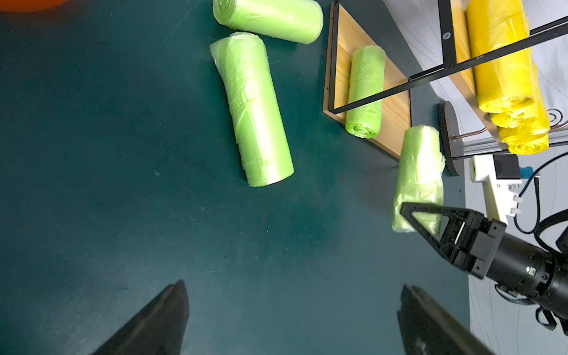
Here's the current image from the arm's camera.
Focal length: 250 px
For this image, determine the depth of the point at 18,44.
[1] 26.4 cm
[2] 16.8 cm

[2]

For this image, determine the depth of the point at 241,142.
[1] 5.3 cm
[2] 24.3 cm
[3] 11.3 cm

[2]

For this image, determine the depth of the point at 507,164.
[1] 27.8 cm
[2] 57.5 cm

[1]

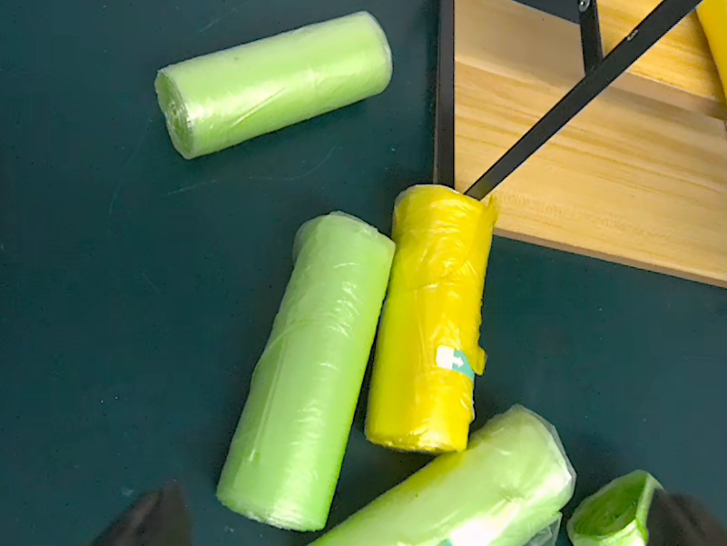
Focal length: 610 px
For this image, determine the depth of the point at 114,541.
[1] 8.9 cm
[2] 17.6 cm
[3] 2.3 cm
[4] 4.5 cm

[1]

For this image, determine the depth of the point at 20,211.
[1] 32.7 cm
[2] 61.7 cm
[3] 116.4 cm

[1]

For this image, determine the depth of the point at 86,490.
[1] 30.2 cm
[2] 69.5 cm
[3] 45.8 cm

[1]

